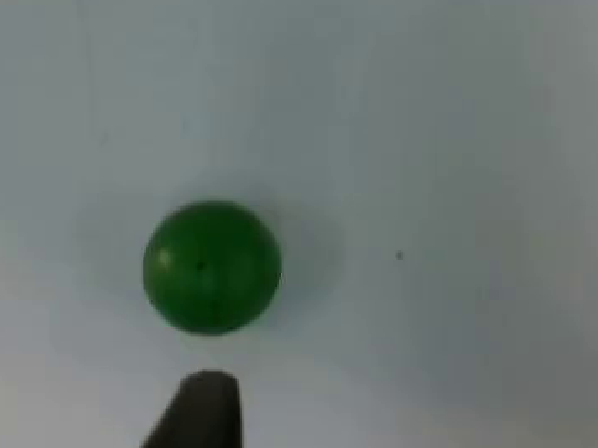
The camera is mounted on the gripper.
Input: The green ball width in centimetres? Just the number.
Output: 4.4
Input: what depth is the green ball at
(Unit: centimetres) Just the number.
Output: 31.8
